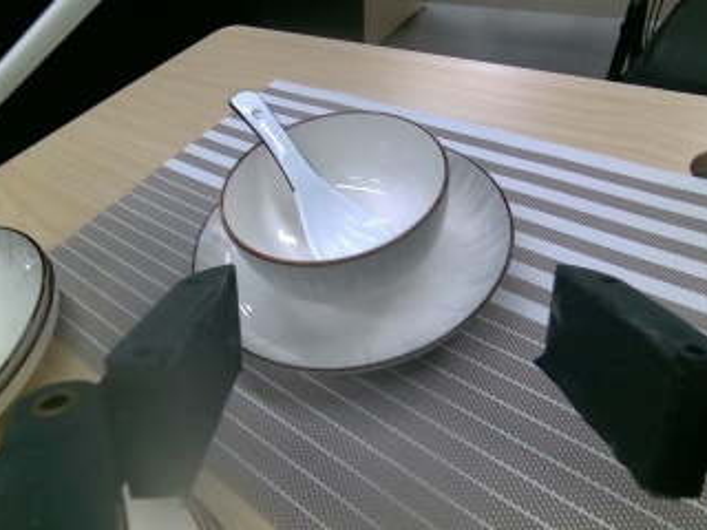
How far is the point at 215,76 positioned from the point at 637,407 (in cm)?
52.0

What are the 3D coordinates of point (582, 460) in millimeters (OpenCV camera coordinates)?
(97, 83, 204)

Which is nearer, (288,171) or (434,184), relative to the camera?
(434,184)

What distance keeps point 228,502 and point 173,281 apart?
0.493 ft

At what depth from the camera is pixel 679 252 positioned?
26.6cm

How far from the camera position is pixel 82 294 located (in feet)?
1.043

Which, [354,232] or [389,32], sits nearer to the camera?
[354,232]

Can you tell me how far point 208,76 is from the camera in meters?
0.506

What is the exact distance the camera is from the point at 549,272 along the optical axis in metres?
0.270

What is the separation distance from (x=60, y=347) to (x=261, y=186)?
15.9cm

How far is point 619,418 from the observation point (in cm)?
7.5

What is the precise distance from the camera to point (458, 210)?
0.956ft

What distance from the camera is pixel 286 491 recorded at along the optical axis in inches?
8.44

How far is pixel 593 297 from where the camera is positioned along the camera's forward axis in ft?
0.261

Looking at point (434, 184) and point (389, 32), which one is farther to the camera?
point (389, 32)

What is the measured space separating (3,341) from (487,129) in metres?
0.357

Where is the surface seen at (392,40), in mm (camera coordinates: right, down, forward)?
(159, -921, 1961)
